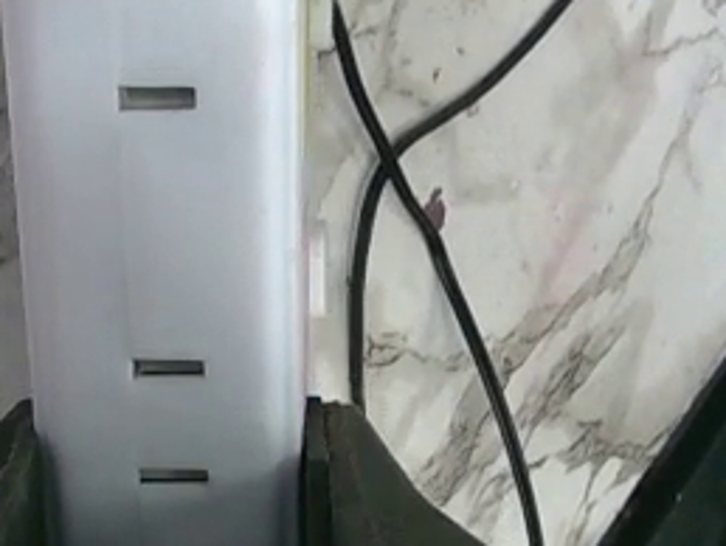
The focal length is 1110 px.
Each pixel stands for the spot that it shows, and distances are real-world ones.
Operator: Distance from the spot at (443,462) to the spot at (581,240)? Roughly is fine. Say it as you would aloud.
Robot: Seven centimetres.
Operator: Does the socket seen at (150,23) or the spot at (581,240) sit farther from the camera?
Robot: The spot at (581,240).
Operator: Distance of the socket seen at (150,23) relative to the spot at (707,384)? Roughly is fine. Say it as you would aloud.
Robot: Thirty centimetres.
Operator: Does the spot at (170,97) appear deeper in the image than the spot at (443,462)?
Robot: No.
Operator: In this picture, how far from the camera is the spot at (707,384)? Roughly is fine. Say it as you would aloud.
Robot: Thirty-seven centimetres.
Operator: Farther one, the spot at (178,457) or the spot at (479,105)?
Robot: The spot at (479,105).
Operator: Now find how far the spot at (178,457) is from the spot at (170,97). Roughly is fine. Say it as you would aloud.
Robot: Four centimetres.
